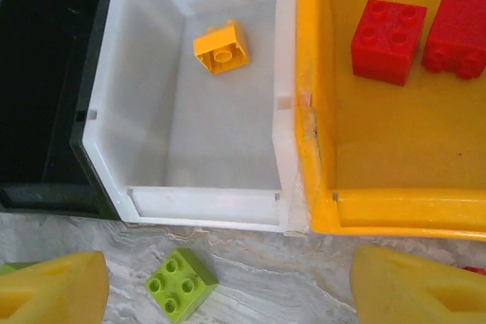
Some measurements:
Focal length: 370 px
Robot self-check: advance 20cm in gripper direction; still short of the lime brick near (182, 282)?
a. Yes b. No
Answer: b.
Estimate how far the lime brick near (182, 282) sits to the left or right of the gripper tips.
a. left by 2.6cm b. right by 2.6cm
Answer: a.
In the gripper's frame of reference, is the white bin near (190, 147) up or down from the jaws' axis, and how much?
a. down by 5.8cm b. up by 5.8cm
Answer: a.
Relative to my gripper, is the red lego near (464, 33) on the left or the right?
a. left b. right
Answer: b.
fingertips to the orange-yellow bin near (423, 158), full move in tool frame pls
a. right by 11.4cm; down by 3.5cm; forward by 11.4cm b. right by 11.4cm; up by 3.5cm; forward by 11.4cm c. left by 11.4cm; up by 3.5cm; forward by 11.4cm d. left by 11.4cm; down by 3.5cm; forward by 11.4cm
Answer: a.
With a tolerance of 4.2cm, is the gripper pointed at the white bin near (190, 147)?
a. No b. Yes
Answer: a.
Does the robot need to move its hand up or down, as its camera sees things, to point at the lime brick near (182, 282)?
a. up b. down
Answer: b.
